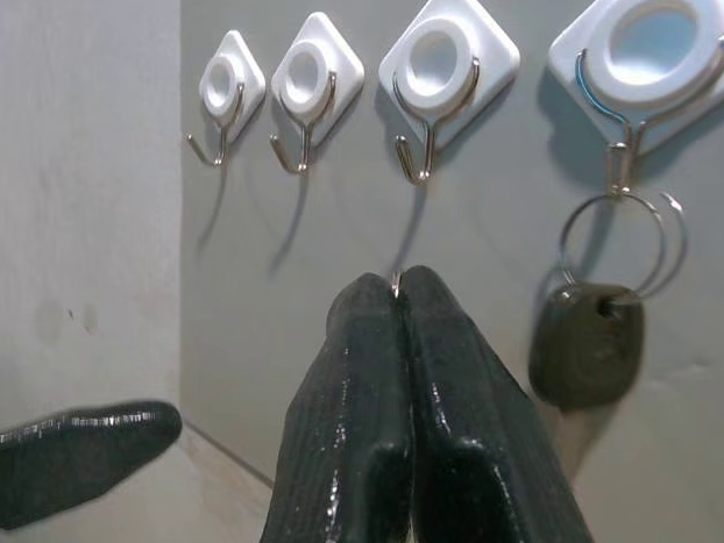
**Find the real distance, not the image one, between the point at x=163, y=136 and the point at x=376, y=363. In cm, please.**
26.1 centimetres.

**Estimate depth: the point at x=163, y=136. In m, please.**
0.279 metres.

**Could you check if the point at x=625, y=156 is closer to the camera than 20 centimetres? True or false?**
True.

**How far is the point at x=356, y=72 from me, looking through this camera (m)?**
0.173 metres.

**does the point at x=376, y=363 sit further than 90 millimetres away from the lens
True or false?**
False.

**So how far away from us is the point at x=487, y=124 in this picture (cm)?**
14.5 centimetres.

